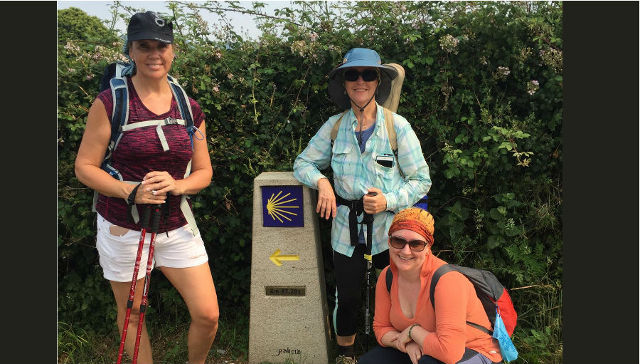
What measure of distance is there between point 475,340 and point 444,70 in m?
2.07

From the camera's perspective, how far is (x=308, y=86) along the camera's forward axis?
4355 millimetres

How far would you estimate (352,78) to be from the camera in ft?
11.4

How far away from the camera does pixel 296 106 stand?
14.1 ft

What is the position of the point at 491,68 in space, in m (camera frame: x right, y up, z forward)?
(1.28, 0.85, 4.14)

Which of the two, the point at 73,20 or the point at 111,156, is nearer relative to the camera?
the point at 111,156

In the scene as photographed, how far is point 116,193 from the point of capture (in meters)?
3.02

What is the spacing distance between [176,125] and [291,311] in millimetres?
1576

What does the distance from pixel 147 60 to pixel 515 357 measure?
2.60 m

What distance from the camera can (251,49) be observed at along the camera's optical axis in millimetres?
4434

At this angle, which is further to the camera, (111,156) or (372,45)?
(372,45)

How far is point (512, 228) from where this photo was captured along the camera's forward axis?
4148 millimetres

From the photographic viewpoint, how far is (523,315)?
4.22m

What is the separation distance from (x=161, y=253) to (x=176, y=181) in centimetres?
44

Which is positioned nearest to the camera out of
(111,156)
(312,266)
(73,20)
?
(111,156)

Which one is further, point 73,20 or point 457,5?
point 73,20

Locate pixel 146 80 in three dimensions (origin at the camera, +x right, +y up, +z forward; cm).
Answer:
(-97, 56, 308)

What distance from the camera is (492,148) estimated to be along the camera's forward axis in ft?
13.4

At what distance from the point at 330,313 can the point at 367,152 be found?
5.87ft

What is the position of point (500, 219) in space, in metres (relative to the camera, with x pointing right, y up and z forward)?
(1.36, -0.28, 4.18)

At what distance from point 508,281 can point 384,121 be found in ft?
5.79

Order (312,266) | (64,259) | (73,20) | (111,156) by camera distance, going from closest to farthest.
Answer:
1. (111,156)
2. (312,266)
3. (64,259)
4. (73,20)

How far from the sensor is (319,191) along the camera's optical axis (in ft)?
11.5
